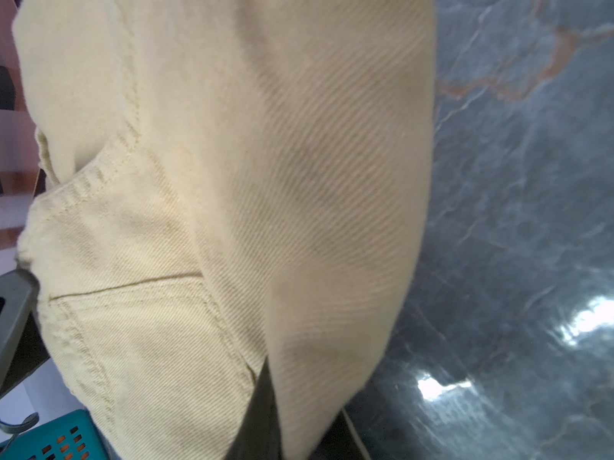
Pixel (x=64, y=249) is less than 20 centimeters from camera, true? Yes
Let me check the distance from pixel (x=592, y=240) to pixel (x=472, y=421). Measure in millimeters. 62 millimeters
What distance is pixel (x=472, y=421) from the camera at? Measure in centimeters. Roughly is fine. 9 centimeters
